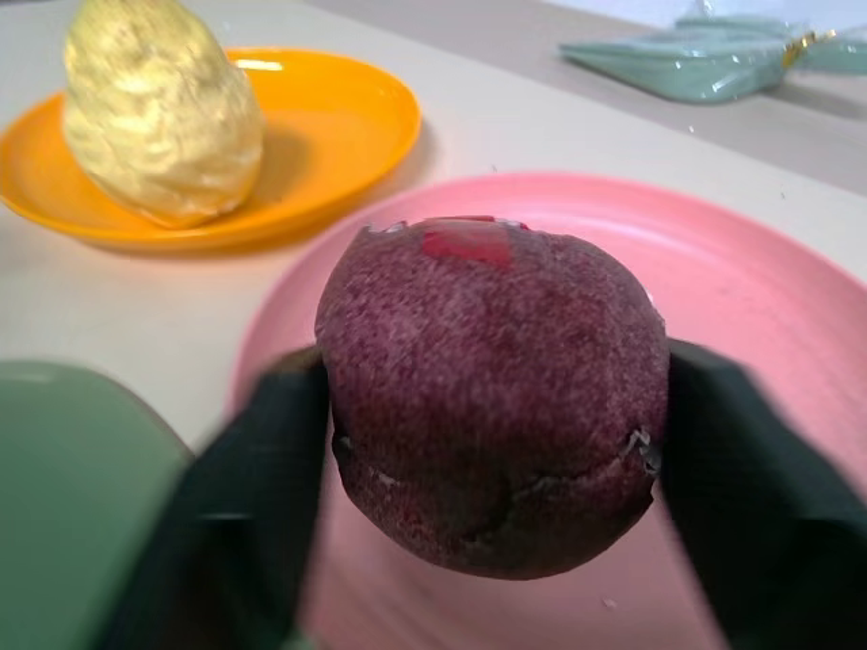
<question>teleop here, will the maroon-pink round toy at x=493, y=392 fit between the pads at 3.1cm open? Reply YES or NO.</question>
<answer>NO</answer>
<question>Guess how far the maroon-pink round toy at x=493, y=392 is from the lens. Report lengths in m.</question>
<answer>approximately 0.070m</answer>
